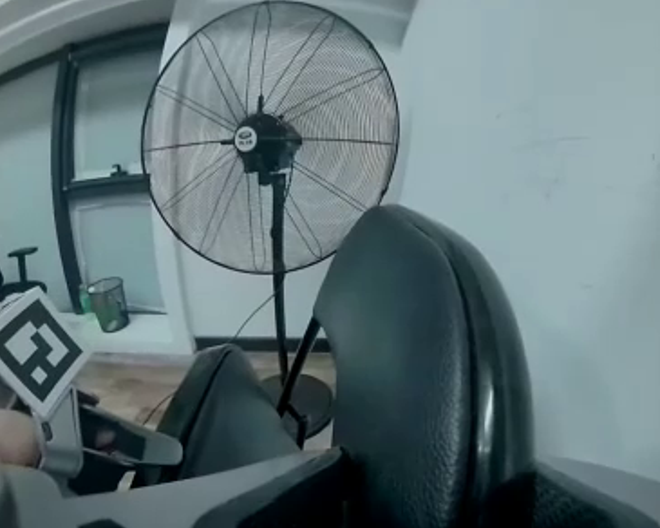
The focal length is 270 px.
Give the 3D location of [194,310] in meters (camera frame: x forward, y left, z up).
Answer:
(1.508, 0.739, -0.222)

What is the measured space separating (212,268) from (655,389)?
1.569 m

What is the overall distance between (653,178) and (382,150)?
25.64 inches

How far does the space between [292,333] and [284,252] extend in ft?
2.385

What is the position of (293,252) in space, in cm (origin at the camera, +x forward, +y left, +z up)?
(92.4, 11.5, 3.8)

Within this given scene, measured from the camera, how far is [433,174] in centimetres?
53.5

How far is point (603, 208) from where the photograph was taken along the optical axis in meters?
0.142

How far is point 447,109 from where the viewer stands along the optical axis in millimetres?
491

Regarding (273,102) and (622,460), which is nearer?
(622,460)

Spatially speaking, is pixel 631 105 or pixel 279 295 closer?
pixel 631 105

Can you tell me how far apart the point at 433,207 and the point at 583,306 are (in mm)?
392

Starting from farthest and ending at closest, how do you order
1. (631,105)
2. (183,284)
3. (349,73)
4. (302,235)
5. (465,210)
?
(183,284) → (302,235) → (349,73) → (465,210) → (631,105)

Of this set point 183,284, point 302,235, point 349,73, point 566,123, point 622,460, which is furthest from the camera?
point 183,284

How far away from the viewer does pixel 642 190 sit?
10.8 centimetres

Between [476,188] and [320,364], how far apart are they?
4.359 ft

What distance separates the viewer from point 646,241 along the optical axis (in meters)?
0.103

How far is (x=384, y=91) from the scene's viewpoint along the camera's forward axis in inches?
26.29

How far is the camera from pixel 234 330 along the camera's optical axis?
1.539 metres

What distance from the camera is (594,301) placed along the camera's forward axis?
139 millimetres

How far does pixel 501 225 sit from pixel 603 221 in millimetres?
139

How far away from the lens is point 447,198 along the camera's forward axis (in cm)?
45.0

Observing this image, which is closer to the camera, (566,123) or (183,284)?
(566,123)

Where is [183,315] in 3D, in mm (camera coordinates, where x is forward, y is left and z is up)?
(1480, 792, -244)
